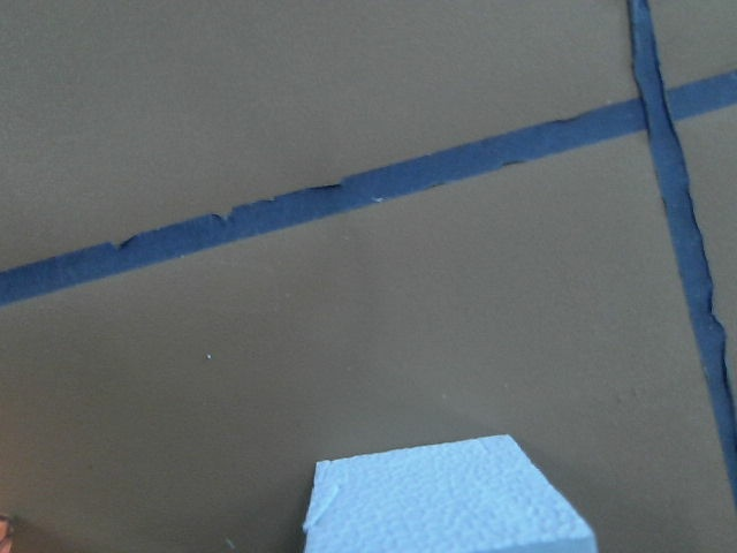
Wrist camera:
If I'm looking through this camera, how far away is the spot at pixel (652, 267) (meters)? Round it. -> approximately 0.17 meters
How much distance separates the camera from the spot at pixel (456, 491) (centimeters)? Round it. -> approximately 13 centimeters
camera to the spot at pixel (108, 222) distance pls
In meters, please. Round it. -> approximately 0.16 meters
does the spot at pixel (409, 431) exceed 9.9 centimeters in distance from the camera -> yes
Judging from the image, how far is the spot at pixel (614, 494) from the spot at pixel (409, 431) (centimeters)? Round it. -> approximately 7 centimeters
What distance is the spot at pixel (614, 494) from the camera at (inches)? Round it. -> approximately 7 inches
